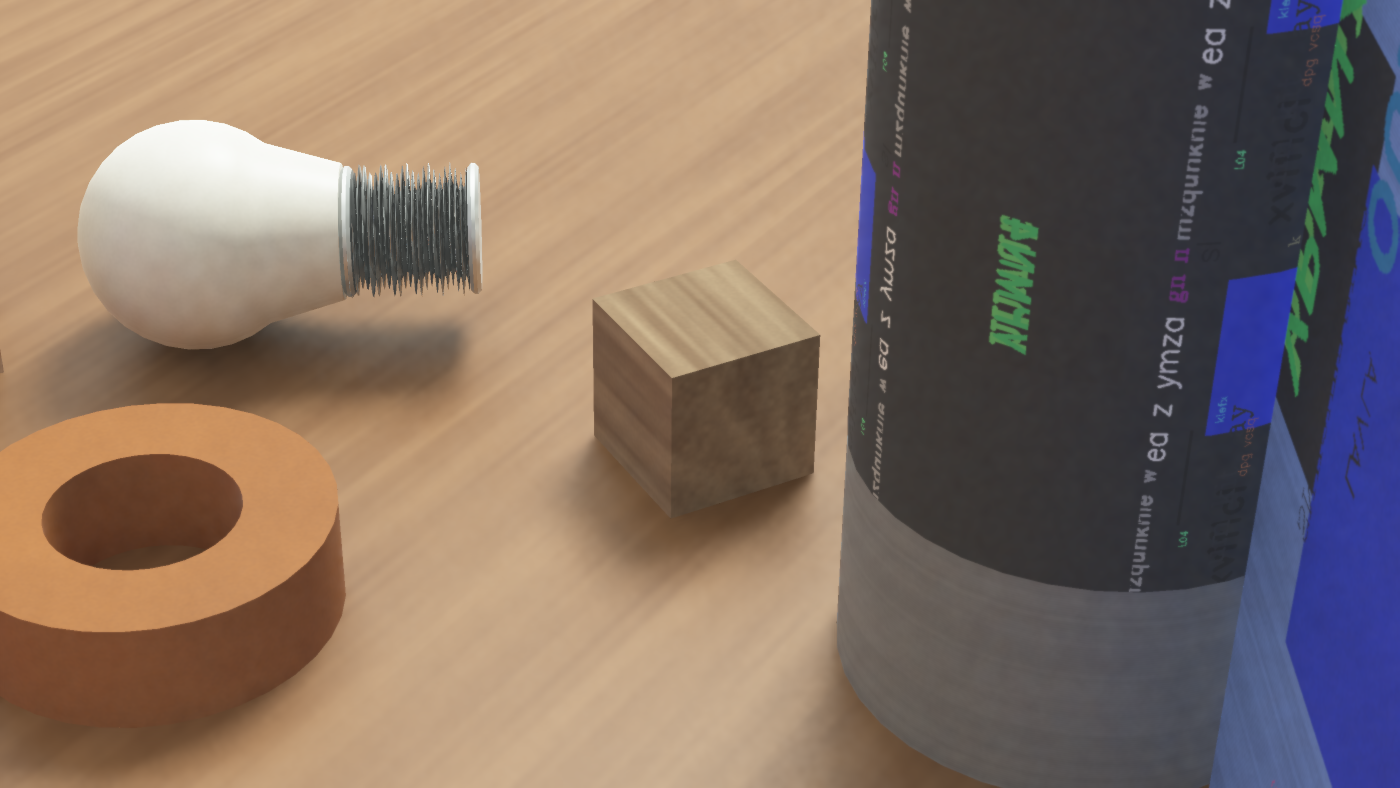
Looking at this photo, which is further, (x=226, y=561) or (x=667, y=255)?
(x=667, y=255)

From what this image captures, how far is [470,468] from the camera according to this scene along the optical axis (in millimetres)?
443

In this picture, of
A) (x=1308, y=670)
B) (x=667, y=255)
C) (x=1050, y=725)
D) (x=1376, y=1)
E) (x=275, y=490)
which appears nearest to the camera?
(x=1376, y=1)

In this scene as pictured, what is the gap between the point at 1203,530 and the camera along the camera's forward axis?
34.6 cm

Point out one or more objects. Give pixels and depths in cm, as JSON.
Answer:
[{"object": "block", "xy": [705, 386], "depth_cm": 42.0}]

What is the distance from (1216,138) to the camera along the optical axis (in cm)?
31.1

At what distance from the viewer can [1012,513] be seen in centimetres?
34.8

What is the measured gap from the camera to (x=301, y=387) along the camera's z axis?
46.5 cm

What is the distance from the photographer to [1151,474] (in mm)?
339

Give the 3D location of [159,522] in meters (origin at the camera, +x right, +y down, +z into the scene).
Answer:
(-0.092, 0.022, 0.420)

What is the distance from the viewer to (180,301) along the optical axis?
45.1cm

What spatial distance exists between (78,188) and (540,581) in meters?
0.17

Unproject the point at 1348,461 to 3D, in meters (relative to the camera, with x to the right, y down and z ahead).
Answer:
(0.076, 0.008, 0.288)

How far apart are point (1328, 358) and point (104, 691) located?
7.59 inches

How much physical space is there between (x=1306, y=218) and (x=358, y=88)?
308 millimetres

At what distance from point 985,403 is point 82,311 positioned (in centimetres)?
21.8

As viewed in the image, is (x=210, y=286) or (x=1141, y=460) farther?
(x=210, y=286)

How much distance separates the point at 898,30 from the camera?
1.079 ft
